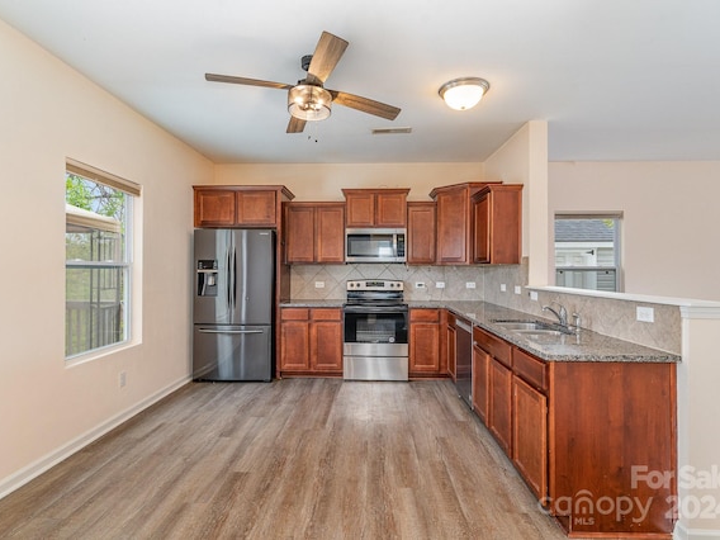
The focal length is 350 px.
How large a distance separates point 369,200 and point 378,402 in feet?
7.74

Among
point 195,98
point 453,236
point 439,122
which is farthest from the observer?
point 453,236

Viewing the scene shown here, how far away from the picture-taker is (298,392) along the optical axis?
379 cm

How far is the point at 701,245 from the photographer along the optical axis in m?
4.64

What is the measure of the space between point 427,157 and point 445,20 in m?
2.61

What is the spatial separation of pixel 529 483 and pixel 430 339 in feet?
7.15

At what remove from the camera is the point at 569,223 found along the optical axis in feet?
16.4

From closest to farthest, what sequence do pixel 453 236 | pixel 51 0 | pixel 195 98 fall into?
pixel 51 0
pixel 195 98
pixel 453 236

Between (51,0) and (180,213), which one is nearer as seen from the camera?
(51,0)

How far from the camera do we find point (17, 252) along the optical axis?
2098mm

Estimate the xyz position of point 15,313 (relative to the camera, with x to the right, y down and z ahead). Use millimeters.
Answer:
(-2056, 260, 2096)

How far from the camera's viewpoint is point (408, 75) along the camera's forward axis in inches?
102

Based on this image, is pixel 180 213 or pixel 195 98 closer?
pixel 195 98

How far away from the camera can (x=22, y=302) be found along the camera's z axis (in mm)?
2131

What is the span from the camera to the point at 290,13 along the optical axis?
1954 millimetres

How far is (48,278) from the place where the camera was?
2.31 meters

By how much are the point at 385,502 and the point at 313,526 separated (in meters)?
0.43

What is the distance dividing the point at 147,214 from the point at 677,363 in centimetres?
405

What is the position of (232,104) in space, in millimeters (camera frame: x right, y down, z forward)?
(-1094, -1419, 3028)

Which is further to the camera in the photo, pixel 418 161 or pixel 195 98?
pixel 418 161

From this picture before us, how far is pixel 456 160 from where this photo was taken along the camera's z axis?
15.5ft

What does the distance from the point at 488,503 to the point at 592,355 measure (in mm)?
1013

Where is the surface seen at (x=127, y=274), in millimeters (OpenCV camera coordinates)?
(-2148, 39, 3249)
